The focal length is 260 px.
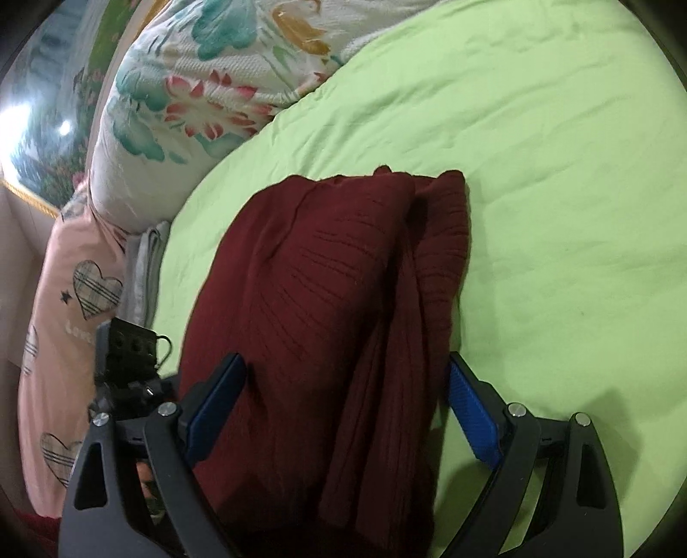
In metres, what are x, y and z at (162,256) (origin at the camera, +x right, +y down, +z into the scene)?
(-0.510, -0.072, 0.640)

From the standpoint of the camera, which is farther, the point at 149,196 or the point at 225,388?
the point at 149,196

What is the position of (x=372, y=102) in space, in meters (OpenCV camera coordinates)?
(0.035, -0.188, 0.229)

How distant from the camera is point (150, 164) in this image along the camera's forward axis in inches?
18.71

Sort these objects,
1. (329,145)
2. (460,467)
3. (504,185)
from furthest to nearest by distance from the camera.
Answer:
(329,145), (504,185), (460,467)

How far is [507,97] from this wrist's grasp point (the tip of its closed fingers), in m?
0.21

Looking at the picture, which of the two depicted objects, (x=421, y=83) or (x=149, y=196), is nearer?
(x=421, y=83)

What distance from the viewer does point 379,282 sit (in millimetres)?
107

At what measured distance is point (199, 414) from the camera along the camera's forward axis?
69mm

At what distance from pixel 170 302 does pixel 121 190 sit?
402mm

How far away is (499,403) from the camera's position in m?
0.07

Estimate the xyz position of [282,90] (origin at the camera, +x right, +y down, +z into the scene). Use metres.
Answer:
(-0.100, -0.340, 0.372)

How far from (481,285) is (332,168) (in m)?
0.20

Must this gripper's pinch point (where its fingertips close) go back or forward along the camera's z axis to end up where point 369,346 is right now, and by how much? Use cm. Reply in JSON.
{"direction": "back", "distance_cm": 2.8}

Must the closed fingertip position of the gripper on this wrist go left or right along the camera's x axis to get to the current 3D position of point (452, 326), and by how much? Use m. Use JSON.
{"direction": "right", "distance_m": 0.052}

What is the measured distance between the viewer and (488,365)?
0.10 meters

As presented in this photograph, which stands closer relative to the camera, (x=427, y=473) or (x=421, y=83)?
(x=427, y=473)

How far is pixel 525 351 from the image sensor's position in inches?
3.43

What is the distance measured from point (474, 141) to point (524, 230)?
7.7cm

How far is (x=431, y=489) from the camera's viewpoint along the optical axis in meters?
0.09

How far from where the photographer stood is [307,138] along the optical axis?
1.003 ft

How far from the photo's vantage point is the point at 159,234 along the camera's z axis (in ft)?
2.08

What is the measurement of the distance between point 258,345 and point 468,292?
0.10m

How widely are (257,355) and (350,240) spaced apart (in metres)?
0.07

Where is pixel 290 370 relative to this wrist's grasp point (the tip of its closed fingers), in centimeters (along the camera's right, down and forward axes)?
(-2.0, -0.1, -3.1)

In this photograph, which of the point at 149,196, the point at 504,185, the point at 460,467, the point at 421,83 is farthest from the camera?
the point at 149,196

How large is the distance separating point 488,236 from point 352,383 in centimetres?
9.7
